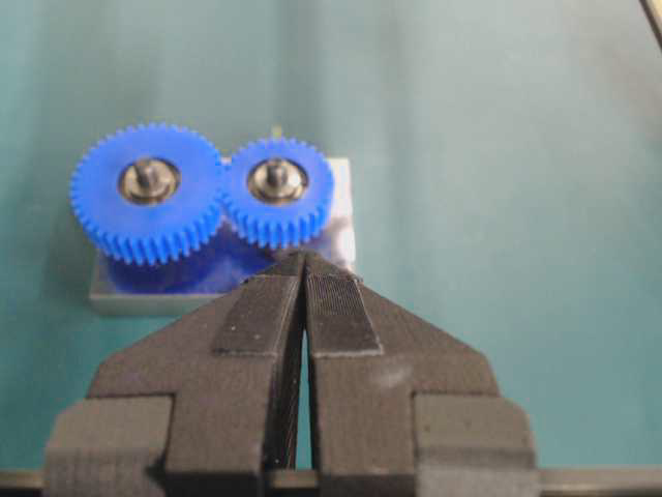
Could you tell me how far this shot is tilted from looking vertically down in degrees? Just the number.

33

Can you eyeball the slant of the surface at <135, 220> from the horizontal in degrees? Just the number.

1

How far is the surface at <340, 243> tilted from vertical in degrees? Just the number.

90

